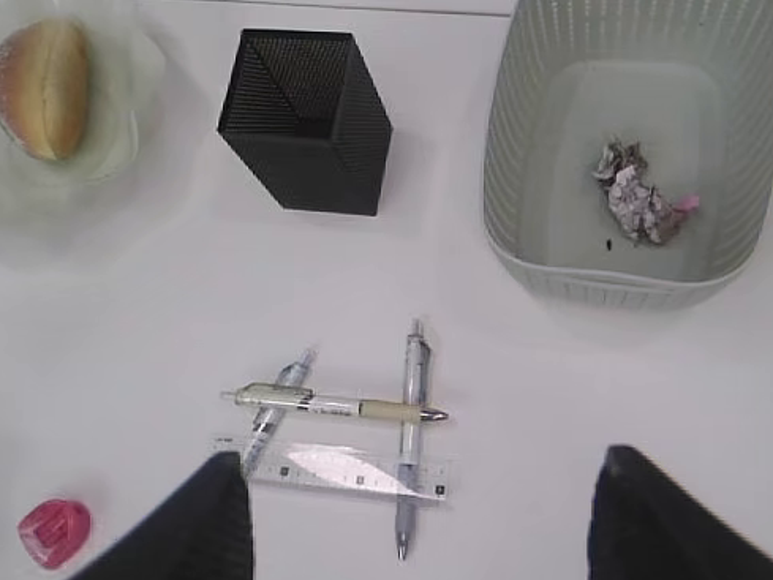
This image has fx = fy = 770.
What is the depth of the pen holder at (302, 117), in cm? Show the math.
Physical size ≈ 12.2 cm
Edges: (297, 207), (313, 32)
Size in the image = √((313 - 297)² + (207 - 32)²) = 176 px
Depth = focal length × physical size / size in the image = 770 × 12.2 / 176 = 53.4 cm
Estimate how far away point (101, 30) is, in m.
0.601
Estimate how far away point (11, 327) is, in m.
0.573
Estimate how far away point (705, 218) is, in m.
0.500
